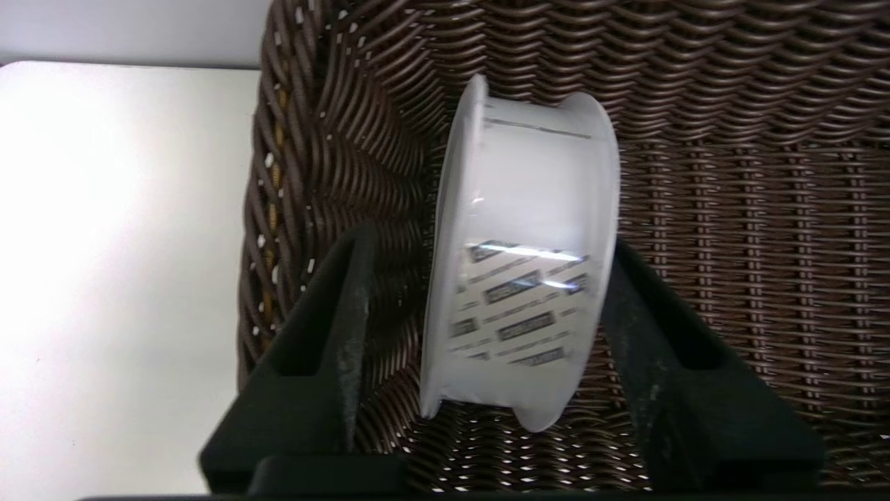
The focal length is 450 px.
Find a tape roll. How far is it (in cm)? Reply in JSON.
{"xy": [526, 209], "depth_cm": 10.5}
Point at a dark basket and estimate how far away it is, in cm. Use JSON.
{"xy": [740, 84], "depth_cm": 17.8}
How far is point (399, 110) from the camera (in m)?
0.187
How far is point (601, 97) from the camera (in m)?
0.191
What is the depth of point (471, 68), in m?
0.180
